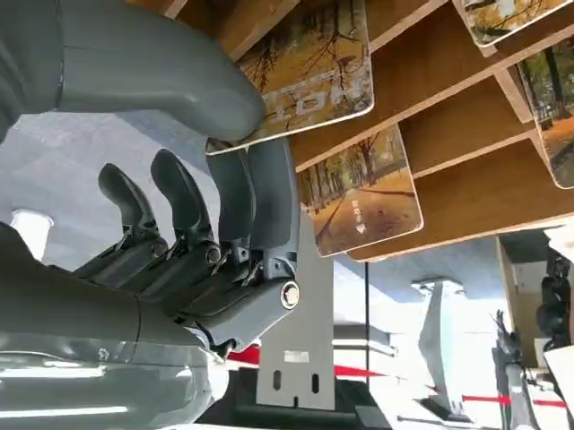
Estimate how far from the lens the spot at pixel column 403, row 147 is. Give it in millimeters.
The spot at pixel column 403, row 147 lies at roughly 153 millimeters from the camera.

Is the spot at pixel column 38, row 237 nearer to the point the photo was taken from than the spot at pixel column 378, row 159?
No.

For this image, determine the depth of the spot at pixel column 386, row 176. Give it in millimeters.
From the viewpoint of this photo, the spot at pixel column 386, row 176 is 159 millimeters away.

